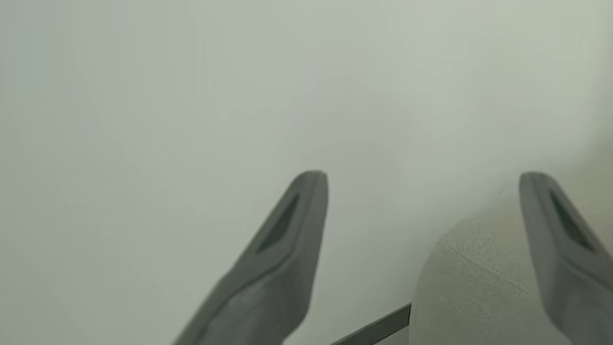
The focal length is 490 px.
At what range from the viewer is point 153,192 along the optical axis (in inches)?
27.90

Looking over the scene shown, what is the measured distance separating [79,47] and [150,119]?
11.3 cm

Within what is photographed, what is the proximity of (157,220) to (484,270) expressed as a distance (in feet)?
1.439

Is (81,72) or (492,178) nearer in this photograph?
(81,72)

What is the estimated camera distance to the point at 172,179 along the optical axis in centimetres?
71.3

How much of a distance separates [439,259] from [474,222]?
0.071 metres

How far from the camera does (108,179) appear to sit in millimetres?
681

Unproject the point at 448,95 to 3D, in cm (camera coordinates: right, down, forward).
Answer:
(26.3, -14.6, 87.8)

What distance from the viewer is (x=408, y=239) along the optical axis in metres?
0.941

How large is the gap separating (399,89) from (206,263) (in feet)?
1.347

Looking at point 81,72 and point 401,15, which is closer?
point 81,72

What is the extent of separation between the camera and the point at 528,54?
0.943 m

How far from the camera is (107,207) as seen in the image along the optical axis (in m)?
0.690

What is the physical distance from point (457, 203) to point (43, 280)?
27.13 inches

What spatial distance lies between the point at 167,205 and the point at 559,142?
0.878m

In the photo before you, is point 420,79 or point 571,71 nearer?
point 420,79

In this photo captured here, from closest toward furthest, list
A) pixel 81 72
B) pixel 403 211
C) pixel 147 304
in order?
1. pixel 81 72
2. pixel 147 304
3. pixel 403 211

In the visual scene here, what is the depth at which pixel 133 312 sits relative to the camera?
744 millimetres

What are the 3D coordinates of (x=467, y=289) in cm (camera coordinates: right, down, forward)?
(19.4, 14.5, 57.1)

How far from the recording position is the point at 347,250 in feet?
2.883

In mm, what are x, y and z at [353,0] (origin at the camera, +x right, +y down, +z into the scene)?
(71, -265, 741)

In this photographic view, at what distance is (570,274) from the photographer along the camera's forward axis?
68 millimetres

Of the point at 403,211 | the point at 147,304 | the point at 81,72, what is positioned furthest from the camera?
the point at 403,211
